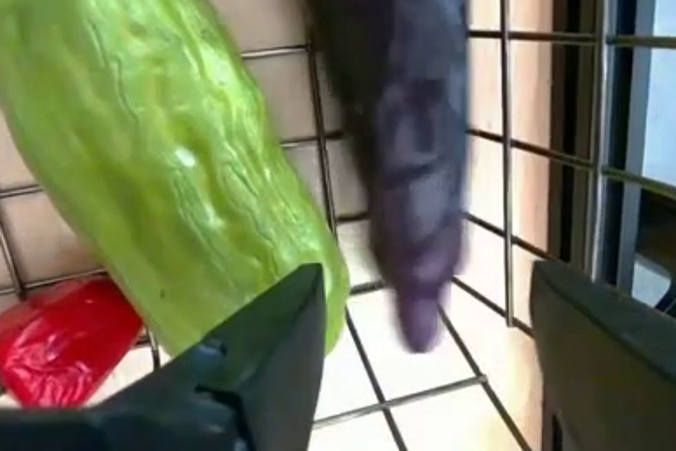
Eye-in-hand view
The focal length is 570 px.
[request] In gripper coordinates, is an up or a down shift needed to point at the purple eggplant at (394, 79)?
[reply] up
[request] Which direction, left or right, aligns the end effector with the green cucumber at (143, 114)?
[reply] left
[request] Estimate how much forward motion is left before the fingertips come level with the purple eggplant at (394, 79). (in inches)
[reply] 1.3 inches
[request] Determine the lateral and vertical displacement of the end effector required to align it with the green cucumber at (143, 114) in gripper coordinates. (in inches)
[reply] left by 2.0 inches and up by 1.3 inches
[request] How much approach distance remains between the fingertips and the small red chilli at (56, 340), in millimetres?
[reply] 17 millimetres
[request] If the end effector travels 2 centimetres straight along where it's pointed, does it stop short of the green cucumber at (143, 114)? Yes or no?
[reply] no
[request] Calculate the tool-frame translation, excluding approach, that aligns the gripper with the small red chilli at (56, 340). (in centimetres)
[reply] left by 8.4 centimetres and down by 2.3 centimetres
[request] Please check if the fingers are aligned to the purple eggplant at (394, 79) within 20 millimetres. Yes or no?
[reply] no
